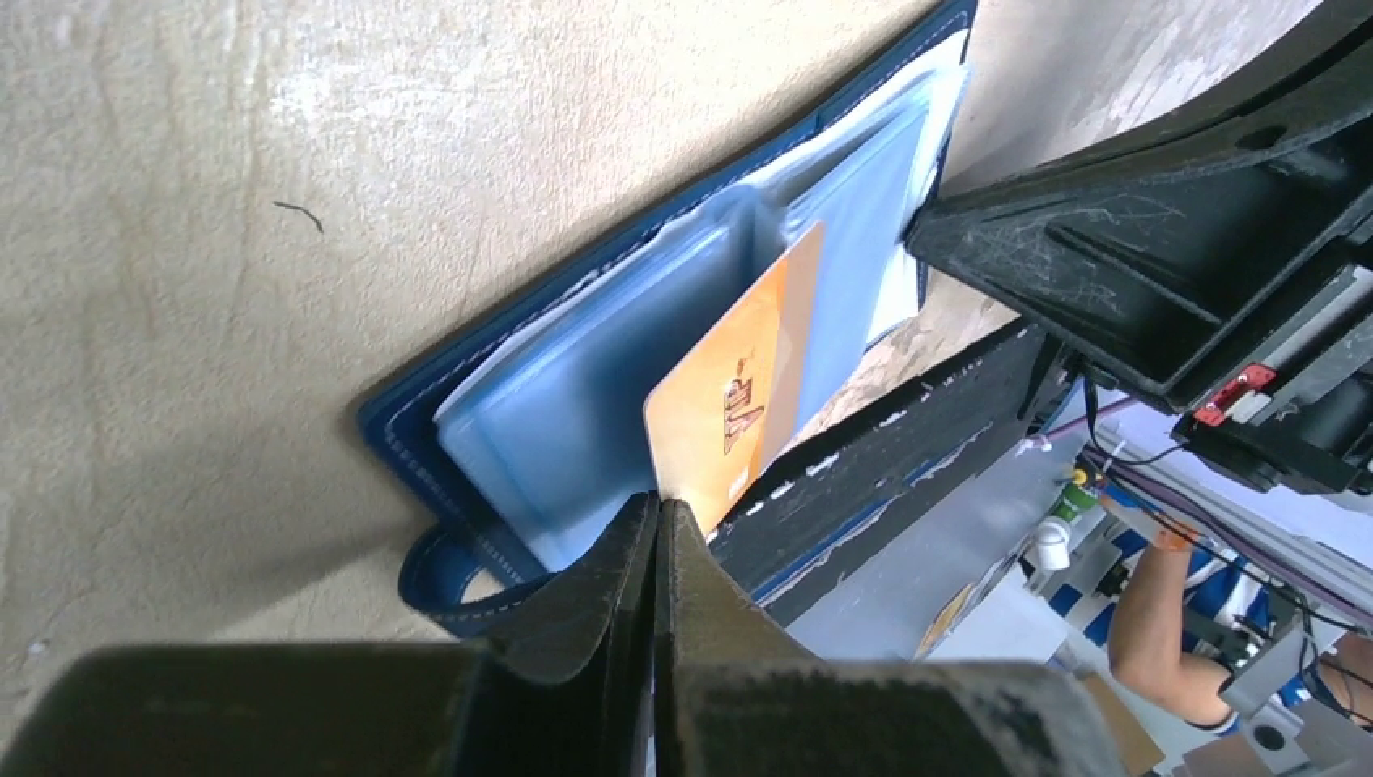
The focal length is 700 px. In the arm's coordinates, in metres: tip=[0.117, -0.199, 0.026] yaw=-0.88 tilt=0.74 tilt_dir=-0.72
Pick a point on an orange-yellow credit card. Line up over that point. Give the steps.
Orange-yellow credit card: at (722, 405)
Spot straight below the gripper: (623, 475)
Error right in the image ≈ 0.021 m
Error up in the image ≈ 0.015 m
Image right, in the arm's axes = (cos(yaw), sin(yaw)) = (cos(-0.88), sin(-0.88)) = (0.637, -0.771)
Image up, in the arm's axes = (-sin(yaw), cos(yaw)) = (0.771, 0.637)
Move = error right × image right + error up × image up = 0.021 × (0.637, -0.771) + 0.015 × (0.771, 0.637) = (0.025, -0.007) m
Goal = tip + move = (0.117, -0.199) + (0.025, -0.007) = (0.142, -0.206) m
Distance to move = √(0.025² + (-0.007)²) = 0.026 m
Already lined up (within 0.02 m)? 0.026 ≥ 0.02, so no
